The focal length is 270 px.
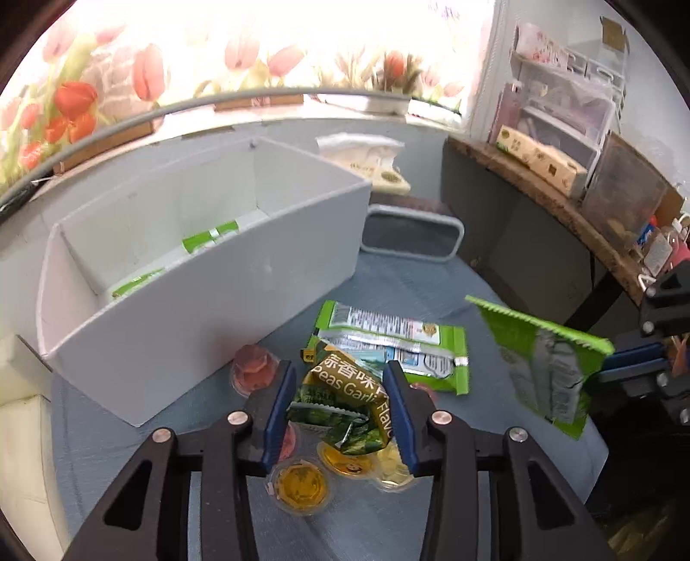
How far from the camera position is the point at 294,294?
23.5 cm

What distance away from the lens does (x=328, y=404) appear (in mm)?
108

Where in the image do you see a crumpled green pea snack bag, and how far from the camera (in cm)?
(345, 401), 11.0 cm

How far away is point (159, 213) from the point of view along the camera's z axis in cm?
26.0

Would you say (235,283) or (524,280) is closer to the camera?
(235,283)

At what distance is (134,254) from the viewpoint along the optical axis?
0.26 m

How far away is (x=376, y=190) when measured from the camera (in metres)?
0.32

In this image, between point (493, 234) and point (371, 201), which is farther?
point (493, 234)

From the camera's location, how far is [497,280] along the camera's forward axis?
48.66 inches

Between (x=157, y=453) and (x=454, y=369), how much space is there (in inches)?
8.99

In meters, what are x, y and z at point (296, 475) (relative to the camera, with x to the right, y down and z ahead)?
(-0.031, 0.124, 0.154)

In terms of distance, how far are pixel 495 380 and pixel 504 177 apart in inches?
18.29

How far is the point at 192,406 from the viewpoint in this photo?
18.3 cm

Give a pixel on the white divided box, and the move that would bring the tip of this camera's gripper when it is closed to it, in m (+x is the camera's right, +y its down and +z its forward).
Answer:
[207,294], offset (-0.085, -0.037, 0.025)

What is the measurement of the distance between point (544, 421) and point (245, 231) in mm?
327

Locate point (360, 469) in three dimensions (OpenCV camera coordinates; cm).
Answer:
(1.4, 12.2, 16.0)

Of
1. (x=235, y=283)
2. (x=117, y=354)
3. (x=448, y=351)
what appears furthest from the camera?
(x=448, y=351)

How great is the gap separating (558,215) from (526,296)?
0.90 metres

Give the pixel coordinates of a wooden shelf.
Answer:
(561, 203)

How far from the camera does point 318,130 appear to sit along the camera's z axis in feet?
1.39
